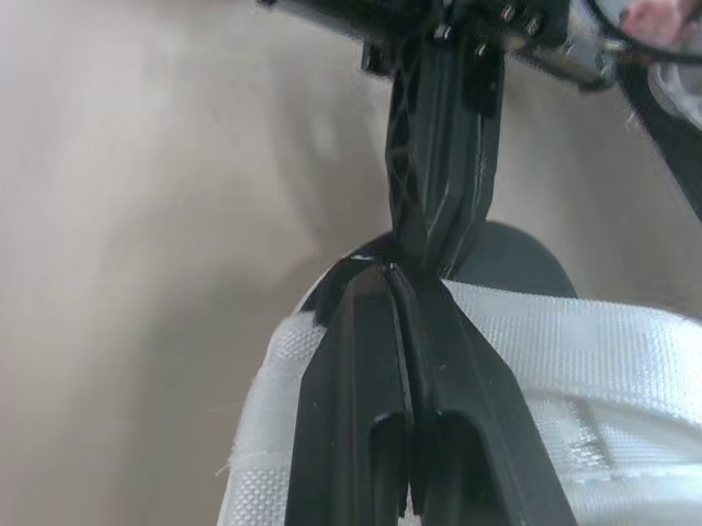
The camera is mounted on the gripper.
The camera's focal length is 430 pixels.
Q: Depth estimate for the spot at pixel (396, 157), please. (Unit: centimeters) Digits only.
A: 13.1
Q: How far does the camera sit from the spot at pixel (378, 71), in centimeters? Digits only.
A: 15.6
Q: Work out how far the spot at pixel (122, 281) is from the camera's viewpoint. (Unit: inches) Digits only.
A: 6.0
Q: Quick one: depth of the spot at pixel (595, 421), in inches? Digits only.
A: 3.4
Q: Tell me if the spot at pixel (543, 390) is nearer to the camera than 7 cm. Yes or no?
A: no
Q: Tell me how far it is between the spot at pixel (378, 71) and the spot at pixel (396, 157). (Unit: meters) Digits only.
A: 0.045
